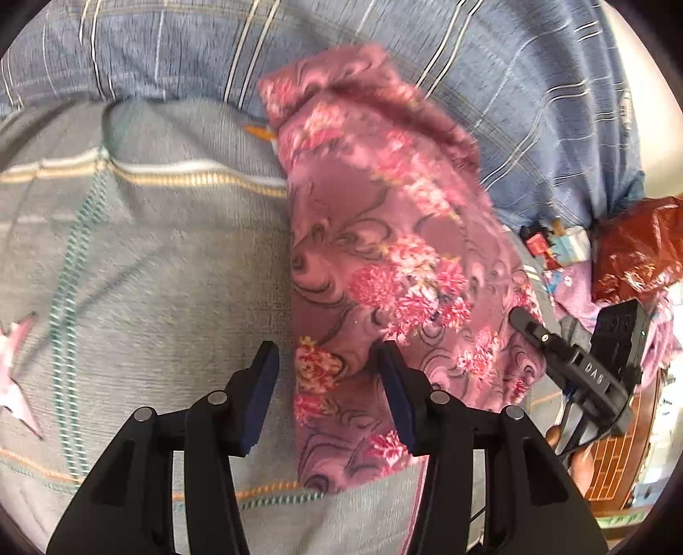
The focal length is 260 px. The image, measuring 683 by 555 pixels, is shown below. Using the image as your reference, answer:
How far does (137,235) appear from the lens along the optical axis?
125 mm

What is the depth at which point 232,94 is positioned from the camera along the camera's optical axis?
0.173m

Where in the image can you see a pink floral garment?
(383, 264)

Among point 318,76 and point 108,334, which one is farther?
point 318,76

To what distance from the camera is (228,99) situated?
0.176m

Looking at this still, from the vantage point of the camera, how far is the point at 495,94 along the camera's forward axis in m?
0.186

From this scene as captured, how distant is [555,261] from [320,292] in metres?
0.566

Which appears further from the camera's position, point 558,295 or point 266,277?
point 558,295

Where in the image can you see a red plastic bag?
(631,251)

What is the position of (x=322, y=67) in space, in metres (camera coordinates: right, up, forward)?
(-0.007, 0.153, 0.143)

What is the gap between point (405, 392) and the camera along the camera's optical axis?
0.080 meters

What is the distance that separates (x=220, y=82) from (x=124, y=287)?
0.587ft

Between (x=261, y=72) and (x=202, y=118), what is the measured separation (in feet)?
0.206

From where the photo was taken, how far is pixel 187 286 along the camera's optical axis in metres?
0.136

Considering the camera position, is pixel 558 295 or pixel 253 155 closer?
pixel 253 155

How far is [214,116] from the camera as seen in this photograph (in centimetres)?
17.4

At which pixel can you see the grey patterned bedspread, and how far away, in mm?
(162, 264), 131 mm

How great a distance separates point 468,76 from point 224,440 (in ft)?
1.047

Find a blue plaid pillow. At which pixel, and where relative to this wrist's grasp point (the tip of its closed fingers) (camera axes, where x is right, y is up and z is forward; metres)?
(511, 106), offset (0.205, 0.233, 0.067)

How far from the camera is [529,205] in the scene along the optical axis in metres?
0.339

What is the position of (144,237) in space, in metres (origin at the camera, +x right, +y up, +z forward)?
(-0.112, 0.026, 0.127)
